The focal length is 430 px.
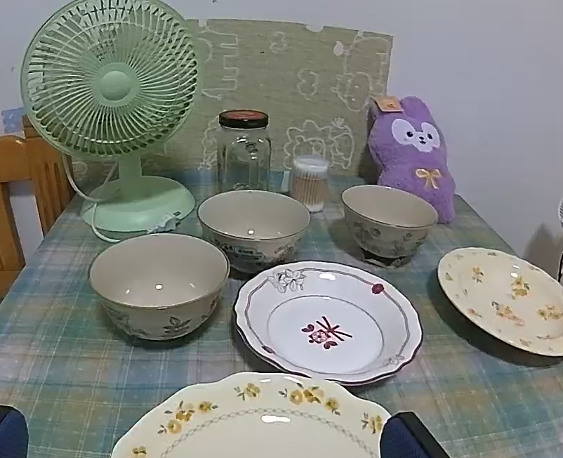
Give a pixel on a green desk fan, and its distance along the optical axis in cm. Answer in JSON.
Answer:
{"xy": [114, 104], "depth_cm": 44.5}

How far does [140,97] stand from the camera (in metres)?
0.457

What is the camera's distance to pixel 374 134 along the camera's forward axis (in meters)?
0.693

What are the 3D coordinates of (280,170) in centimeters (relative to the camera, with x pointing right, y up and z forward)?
(0.0, 10.5, 77.0)

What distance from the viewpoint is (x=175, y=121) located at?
51.2 centimetres

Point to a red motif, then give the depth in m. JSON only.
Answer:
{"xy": [328, 330], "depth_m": 0.406}

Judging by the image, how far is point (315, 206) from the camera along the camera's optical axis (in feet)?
2.163

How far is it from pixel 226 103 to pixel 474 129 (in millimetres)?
475

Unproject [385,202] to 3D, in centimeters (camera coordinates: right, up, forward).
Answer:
(14.1, 3.7, 57.8)

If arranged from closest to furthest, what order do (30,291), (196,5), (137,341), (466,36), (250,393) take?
(250,393) → (137,341) → (30,291) → (196,5) → (466,36)

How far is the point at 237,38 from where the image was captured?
655 millimetres

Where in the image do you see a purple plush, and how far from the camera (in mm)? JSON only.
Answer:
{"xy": [412, 149], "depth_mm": 659}

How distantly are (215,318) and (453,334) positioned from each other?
25.2 cm

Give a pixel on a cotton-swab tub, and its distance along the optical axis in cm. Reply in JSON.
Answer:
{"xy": [310, 181], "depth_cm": 63.9}

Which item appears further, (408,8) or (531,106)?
(531,106)

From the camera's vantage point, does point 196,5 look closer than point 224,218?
No

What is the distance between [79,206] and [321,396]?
0.499 m

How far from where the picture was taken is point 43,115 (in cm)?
44.1

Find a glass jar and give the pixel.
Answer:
(243, 142)

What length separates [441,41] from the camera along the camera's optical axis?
69.1 cm

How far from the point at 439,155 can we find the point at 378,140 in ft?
0.340

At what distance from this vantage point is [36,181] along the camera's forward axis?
2.187 feet
